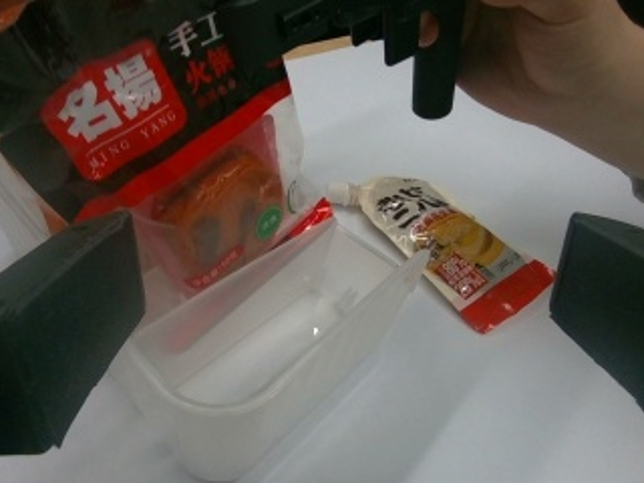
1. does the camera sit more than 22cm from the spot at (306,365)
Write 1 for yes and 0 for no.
0
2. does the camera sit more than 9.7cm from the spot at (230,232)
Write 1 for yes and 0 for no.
1
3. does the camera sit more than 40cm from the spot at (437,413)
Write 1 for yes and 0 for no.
0
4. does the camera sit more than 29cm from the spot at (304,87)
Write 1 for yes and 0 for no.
1
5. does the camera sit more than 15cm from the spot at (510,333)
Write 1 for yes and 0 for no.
1
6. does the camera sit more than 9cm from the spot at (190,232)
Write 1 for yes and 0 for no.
1
